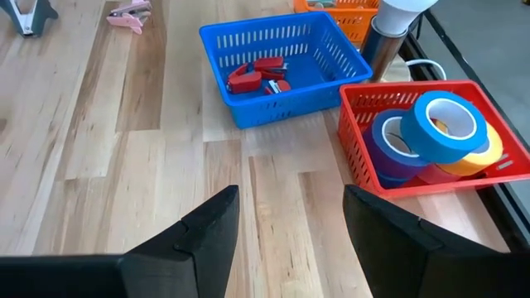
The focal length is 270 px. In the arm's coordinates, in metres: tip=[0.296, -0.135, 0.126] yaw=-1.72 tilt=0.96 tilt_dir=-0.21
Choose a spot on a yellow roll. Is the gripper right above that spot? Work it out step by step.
Yellow roll: at (484, 156)
Spot straight below the gripper: (267, 264)
Offset right in the image ~ 0.188 m
Offset up in the image ~ 0.082 m
Image right, in the arm's axes = (cos(yaw), sin(yaw)) = (cos(-1.72), sin(-1.72)) = (-0.149, -0.989)
Image up, in the arm's axes = (-sin(yaw), cos(yaw)) = (0.989, -0.149)
Move = offset right * image right + offset up * image up = 0.188 * (-0.149, -0.989) + 0.082 * (0.989, -0.149) = (0.053, -0.198) m
Goal = tip + move = (0.296, -0.135) + (0.053, -0.198) = (0.349, -0.333) m
Length of the move = sqrt(0.053**2 + (-0.198)**2) = 0.205 m
Lined up (within 0.02 m)? 0.205 >= 0.02, so no
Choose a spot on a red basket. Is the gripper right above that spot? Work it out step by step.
Red basket: at (368, 98)
Spot straight below the gripper: (267, 264)
Offset right in the image ~ 0.098 m
Offset up in the image ~ 0.150 m
Image right, in the arm's axes = (cos(yaw), sin(yaw)) = (cos(-1.72), sin(-1.72)) = (-0.149, -0.989)
Image up, in the arm's axes = (-sin(yaw), cos(yaw)) = (0.989, -0.149)
Move = offset right * image right + offset up * image up = 0.098 * (-0.149, -0.989) + 0.150 * (0.989, -0.149) = (0.134, -0.119) m
Goal = tip + move = (0.296, -0.135) + (0.134, -0.119) = (0.430, -0.254) m
Length of the move = sqrt(0.134**2 + (-0.119)**2) = 0.179 m
Lined up (within 0.02 m)? 0.179 >= 0.02, so no
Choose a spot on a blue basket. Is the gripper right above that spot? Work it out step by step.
Blue basket: at (301, 36)
Spot straight below the gripper: (267, 264)
Offset right in the image ~ 0.035 m
Offset up in the image ~ 0.256 m
Image right, in the arm's axes = (cos(yaw), sin(yaw)) = (cos(-1.72), sin(-1.72)) = (-0.149, -0.989)
Image up, in the arm's axes = (-sin(yaw), cos(yaw)) = (0.989, -0.149)
Move = offset right * image right + offset up * image up = 0.035 * (-0.149, -0.989) + 0.256 * (0.989, -0.149) = (0.248, -0.073) m
Goal = tip + move = (0.296, -0.135) + (0.248, -0.073) = (0.544, -0.208) m
Length of the move = sqrt(0.248**2 + (-0.073)**2) = 0.259 m
Lined up (within 0.02 m)? 0.259 >= 0.02, so no
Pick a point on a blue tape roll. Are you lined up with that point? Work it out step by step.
Blue tape roll: at (442, 148)
Spot straight below the gripper: (267, 264)
Offset right in the image ~ 0.133 m
Offset up in the image ~ 0.074 m
Image right, in the arm's axes = (cos(yaw), sin(yaw)) = (cos(-1.72), sin(-1.72)) = (-0.149, -0.989)
Image up, in the arm's axes = (-sin(yaw), cos(yaw)) = (0.989, -0.149)
Move = offset right * image right + offset up * image up = 0.133 * (-0.149, -0.989) + 0.074 * (0.989, -0.149) = (0.053, -0.143) m
Goal = tip + move = (0.296, -0.135) + (0.053, -0.143) = (0.349, -0.278) m
Length of the move = sqrt(0.053**2 + (-0.143)**2) = 0.153 m
Lined up (within 0.02 m)? 0.153 >= 0.02, so no
